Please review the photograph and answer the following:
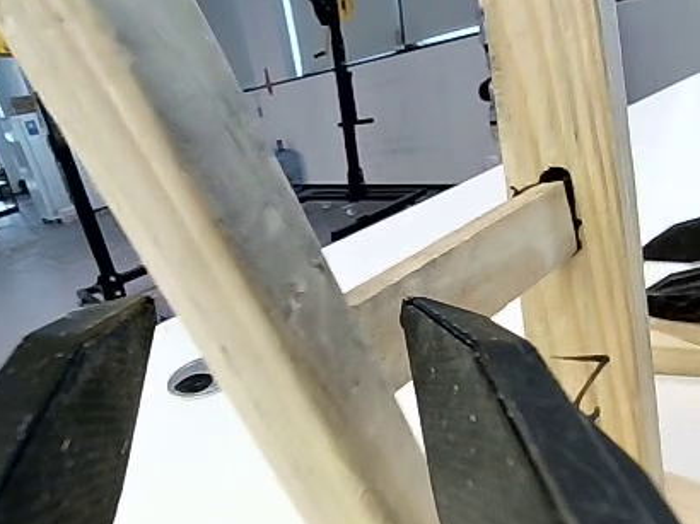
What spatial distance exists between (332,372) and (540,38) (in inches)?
5.55

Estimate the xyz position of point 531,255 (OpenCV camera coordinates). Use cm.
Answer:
(5.6, -0.2, 17.0)

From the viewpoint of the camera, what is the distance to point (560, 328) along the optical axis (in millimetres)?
201

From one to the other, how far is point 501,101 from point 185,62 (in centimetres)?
14.0

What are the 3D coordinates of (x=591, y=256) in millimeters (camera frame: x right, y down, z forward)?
(81, -2, 188)

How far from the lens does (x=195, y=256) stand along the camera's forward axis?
0.085m

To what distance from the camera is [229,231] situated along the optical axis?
0.081m

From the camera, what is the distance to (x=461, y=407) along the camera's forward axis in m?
0.076

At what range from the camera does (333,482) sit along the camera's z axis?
103 mm

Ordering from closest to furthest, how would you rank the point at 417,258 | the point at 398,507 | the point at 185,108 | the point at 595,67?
the point at 185,108 → the point at 398,507 → the point at 417,258 → the point at 595,67

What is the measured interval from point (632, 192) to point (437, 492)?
14.4cm

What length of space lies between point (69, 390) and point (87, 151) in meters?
0.043

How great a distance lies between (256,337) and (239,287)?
0.033 ft

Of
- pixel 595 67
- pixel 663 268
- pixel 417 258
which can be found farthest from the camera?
pixel 663 268

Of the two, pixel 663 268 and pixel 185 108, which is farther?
pixel 663 268

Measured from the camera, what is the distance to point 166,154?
0.076 metres

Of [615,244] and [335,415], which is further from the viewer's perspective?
[615,244]

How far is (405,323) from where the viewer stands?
104 mm

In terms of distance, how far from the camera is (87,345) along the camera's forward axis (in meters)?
0.069

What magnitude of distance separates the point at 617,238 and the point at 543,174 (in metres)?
0.031

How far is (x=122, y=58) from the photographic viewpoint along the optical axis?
2.78 inches

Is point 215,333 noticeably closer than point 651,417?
Yes

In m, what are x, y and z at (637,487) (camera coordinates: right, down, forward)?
(0.029, 0.023, 0.056)
